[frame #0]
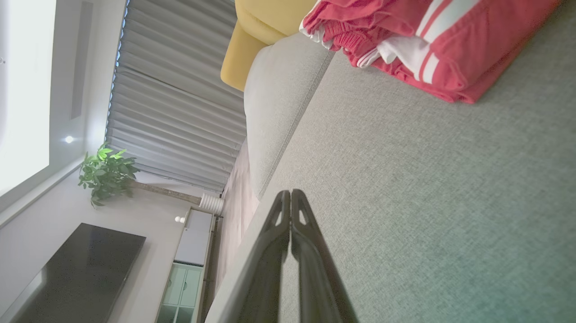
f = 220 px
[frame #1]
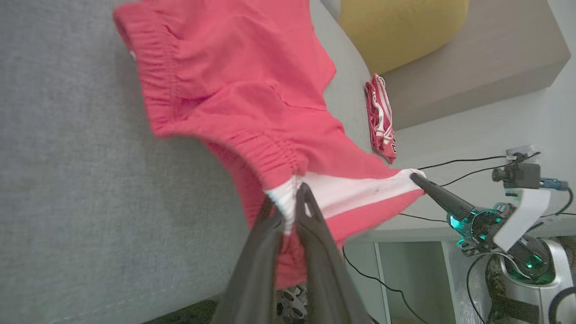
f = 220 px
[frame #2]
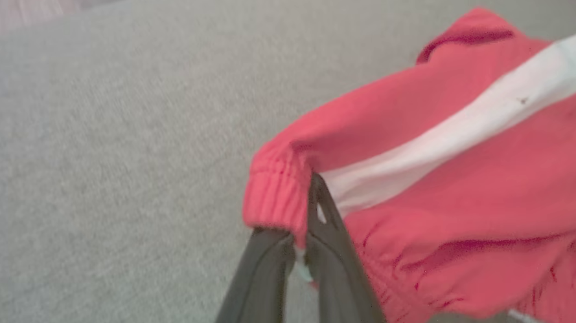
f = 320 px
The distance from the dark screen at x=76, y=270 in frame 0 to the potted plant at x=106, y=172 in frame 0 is 1.3 m.
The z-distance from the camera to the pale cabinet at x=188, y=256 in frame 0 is 2.4 m.
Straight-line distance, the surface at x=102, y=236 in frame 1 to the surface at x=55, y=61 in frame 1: 0.1 m.
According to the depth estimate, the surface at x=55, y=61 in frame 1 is 0.1 m from the camera.
